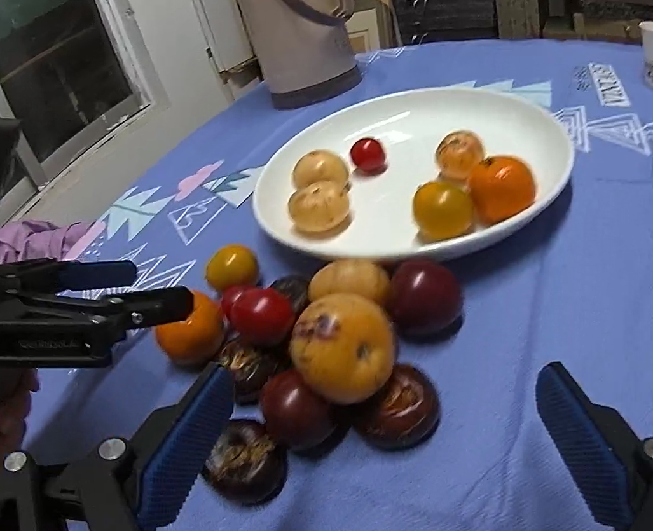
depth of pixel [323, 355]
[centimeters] Roughly 14.4 cm from the viewpoint.
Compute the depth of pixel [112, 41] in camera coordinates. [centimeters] About 119.2 cm.
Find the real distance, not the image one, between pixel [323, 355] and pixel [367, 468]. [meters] The distance is about 0.064 m.
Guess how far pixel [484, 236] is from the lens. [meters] Estimated at 0.195 m.
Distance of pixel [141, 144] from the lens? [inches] That's 53.2 in.
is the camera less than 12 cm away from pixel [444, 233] no
